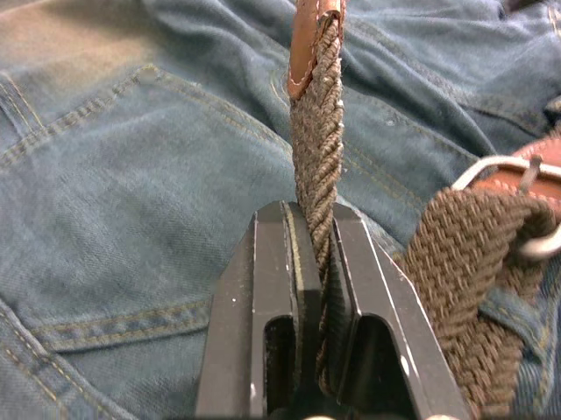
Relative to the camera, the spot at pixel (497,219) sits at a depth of 0.10 metres.
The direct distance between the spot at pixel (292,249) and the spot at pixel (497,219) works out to 0.06 metres.
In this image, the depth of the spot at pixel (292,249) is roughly 0.07 metres.
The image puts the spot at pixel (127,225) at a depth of 0.16 metres.
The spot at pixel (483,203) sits 0.10 metres from the camera.
